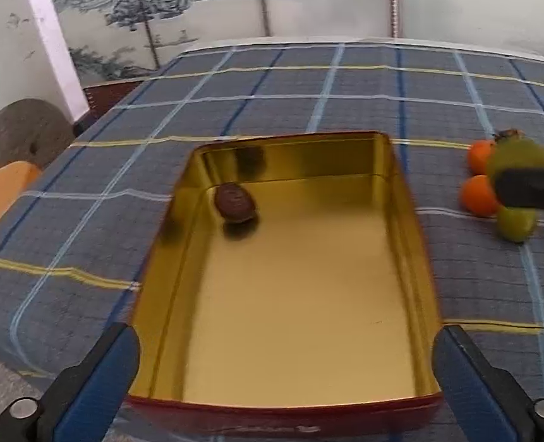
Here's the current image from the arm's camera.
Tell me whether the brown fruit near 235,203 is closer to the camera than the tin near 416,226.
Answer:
no
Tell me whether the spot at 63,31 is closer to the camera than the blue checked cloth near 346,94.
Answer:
no
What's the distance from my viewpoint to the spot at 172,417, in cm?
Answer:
18.2 cm
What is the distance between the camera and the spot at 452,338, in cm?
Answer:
9.4 cm
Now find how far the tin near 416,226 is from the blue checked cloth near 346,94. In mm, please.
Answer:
305 mm
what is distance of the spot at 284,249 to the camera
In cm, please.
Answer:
30.4 cm
